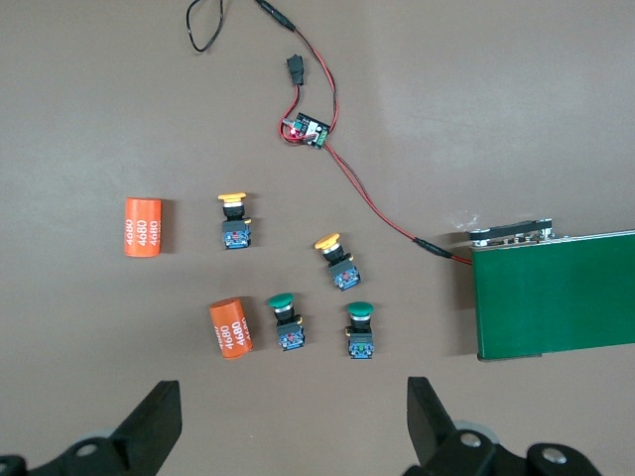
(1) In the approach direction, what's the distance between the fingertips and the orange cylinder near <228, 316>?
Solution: Approximately 0.376 metres
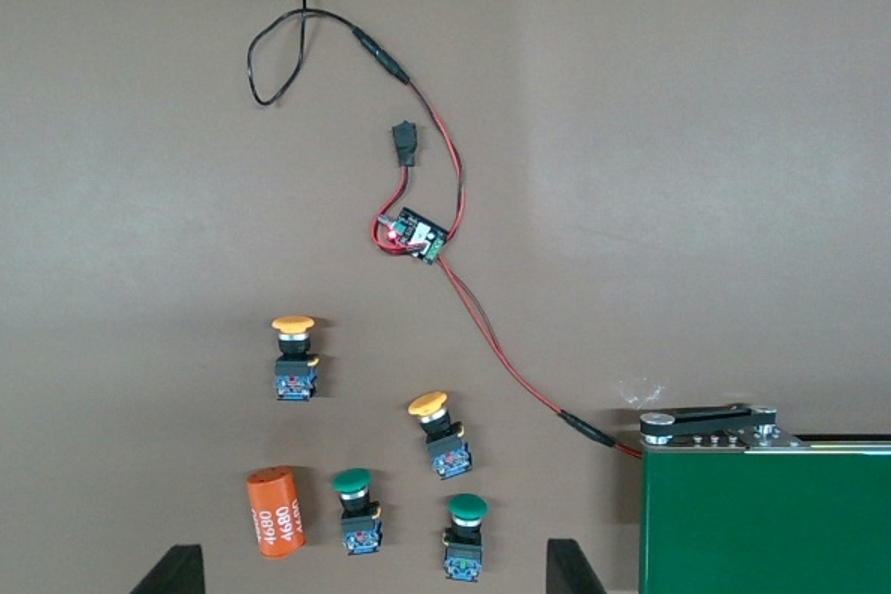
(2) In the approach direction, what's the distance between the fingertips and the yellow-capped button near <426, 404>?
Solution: Approximately 0.382 metres
